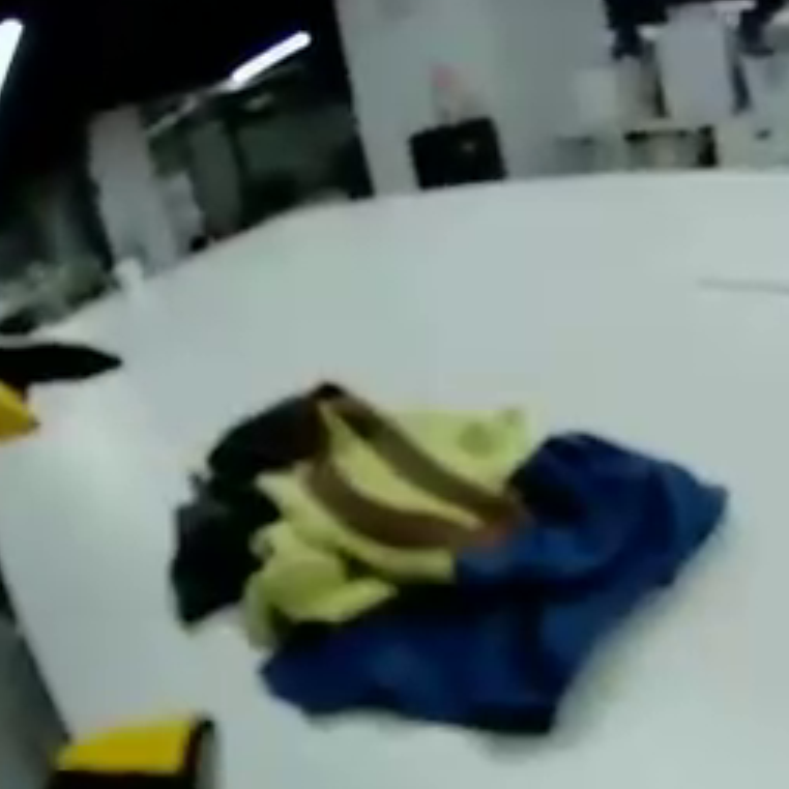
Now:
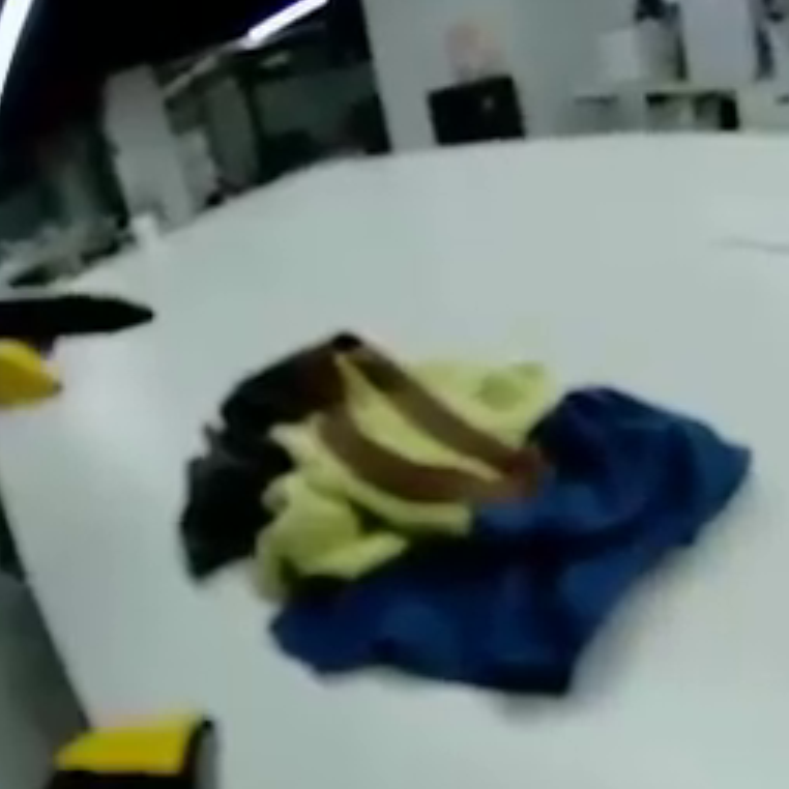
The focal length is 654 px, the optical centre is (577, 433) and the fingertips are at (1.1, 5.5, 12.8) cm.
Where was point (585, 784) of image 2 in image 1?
out of view
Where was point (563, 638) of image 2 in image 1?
[546, 678]
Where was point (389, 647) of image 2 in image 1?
[378, 690]
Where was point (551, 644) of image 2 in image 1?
[535, 685]
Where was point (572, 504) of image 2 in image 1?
[552, 547]
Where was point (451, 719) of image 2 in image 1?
[440, 758]
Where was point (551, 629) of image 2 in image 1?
[534, 670]
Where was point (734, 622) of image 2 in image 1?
[714, 658]
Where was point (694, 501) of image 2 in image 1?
[671, 542]
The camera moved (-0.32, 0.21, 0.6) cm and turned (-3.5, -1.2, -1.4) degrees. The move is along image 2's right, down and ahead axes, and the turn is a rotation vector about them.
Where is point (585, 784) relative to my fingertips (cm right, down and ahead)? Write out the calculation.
In image 1: out of view, so can't triangulate
Depth ≈ 17.7 cm
Right of the camera ≈ 0.2 cm
Down from the camera ≈ 10.6 cm
Offset = (right, down, depth) - fingertips = (0.2, 10.6, 17.7) - (1.1, 5.5, 12.8) = (-0.9, 5.1, 4.9) cm
Would closing now pinch that exact spot? no
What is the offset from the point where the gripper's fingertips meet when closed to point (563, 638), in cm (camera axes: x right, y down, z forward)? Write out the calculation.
In image 1: (546, 678)
Lens distortion: small
Without the rotation = (546, 678) rotated by (3.5, 1.2, 1.4) degrees = (555, 633)
Disparity in x = 555 - 563 = -8 px, too small to triangulate
Depth ≈ 20.9 cm
Right of the camera ≈ -0.5 cm
Down from the camera ≈ 6.8 cm
Offset = (right, down, depth) - fingertips = (-0.5, 6.8, 20.9) - (1.1, 5.5, 12.8) = (-1.6, 1.3, 8.1) cm
Would closing now pinch that exact spot? no
